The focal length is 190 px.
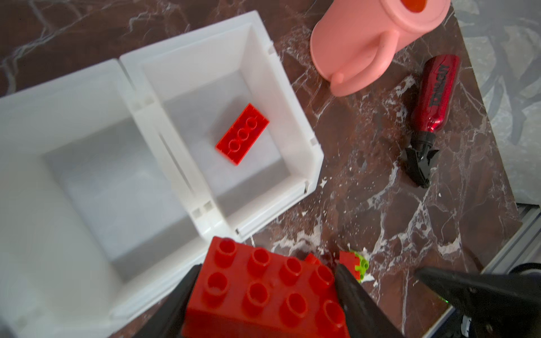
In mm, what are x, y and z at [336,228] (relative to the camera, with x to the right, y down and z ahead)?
(99, 83, 280)

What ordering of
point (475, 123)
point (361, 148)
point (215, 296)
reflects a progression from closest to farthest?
point (215, 296), point (361, 148), point (475, 123)

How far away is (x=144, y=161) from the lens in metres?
0.208

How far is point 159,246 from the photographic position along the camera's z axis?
210mm

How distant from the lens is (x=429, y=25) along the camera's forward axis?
0.179 m

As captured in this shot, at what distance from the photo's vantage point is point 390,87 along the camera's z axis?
317 mm

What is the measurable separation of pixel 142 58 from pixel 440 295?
1.010ft

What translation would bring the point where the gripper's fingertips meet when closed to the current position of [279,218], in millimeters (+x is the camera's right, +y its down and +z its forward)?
(14, 12, 160)

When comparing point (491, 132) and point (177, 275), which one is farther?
point (491, 132)

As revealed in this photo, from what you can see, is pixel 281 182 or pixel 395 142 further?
pixel 395 142

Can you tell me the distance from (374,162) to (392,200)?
6.9cm

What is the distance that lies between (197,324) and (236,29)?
192mm

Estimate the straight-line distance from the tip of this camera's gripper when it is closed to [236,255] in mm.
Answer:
23

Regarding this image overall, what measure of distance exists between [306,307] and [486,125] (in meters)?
0.551

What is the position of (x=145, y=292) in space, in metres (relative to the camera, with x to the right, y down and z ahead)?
(-0.110, 0.103, 0.168)

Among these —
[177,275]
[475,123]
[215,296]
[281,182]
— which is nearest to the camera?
[215,296]

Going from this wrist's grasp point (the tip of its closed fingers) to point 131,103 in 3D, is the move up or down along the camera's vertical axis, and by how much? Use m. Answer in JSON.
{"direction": "up", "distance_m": 0.096}

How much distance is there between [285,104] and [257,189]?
10.8 centimetres

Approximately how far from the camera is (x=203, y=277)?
0.242ft

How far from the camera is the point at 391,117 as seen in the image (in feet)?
1.037

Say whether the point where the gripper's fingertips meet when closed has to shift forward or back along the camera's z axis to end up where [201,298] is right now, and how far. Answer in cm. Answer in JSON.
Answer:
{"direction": "back", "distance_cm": 2.6}

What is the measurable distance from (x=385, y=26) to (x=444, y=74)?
19.7cm

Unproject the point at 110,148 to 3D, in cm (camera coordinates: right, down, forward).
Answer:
(-16.8, -2.0, 19.9)

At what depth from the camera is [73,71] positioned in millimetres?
195

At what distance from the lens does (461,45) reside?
1.220 ft

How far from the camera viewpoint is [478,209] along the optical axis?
1.229 feet
